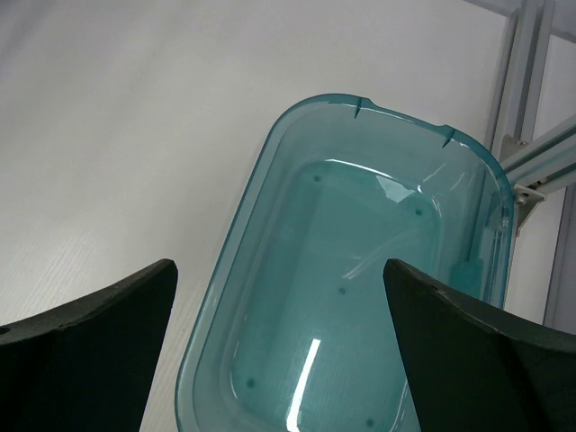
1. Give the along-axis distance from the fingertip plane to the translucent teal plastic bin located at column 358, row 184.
Approximately 22.3 cm
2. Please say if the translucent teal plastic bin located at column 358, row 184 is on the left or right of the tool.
Right
